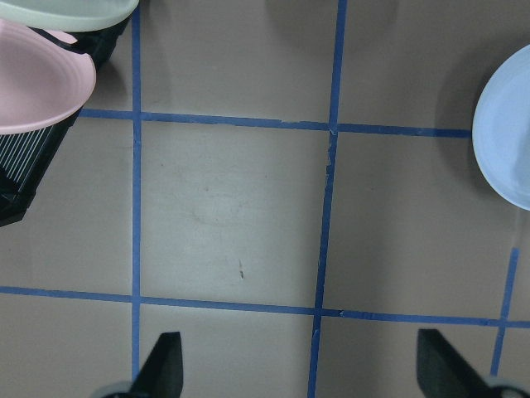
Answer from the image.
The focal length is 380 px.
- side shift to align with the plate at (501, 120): right 265 mm
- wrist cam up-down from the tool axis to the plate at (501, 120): up 118 mm
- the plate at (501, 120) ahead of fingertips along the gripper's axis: 315 mm
